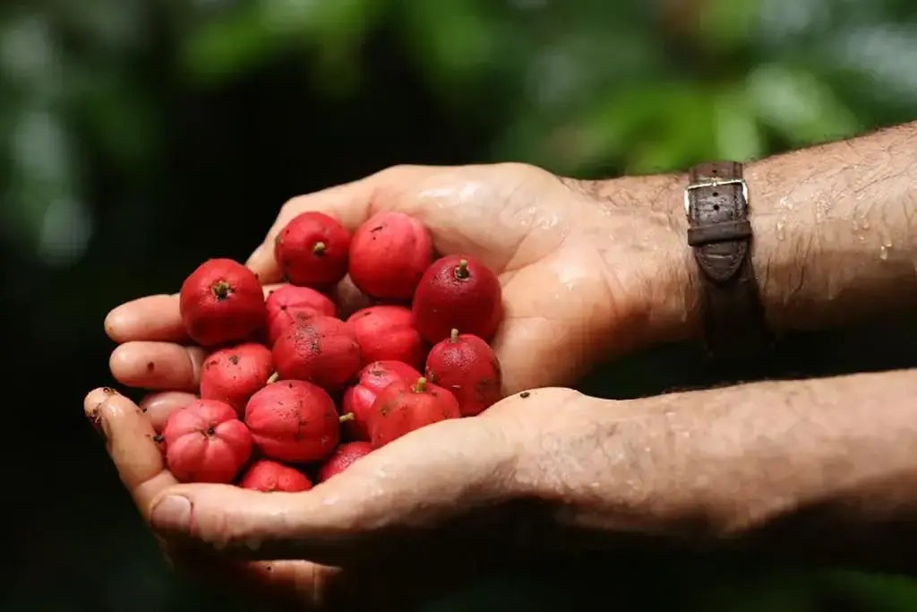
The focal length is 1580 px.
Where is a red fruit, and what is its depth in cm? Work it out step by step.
Pixel: (294, 422)
Edge pixels: (245, 407), (339, 436)
Size in the image = √((339 − 245)² + (436 − 407)²) = 98 px
Physical size ≈ 2.9 cm
Depth = focal length × physical size / size in the image = 1580 × 2.9 / 98 = 46.8 cm
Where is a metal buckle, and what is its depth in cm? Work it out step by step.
Pixel: (714, 185)
Edge pixels: (685, 194), (748, 184)
Size in the image = √((748 − 685)² + (194 − 184)²) = 64 px
Physical size ≈ 2.2 cm
Depth = focal length × physical size / size in the image = 1580 × 2.2 / 64 = 54.3 cm
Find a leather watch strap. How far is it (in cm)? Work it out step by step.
Pixel: (725, 261)
Edge pixels: (711, 163), (740, 359)
Size in the image = √((740 − 711)² + (359 − 163)²) = 198 px
Physical size ≈ 6.6 cm
Depth = focal length × physical size / size in the image = 1580 × 6.6 / 198 = 52.7 cm
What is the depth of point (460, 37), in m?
0.58
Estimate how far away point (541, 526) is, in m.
0.44
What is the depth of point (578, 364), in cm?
52.3
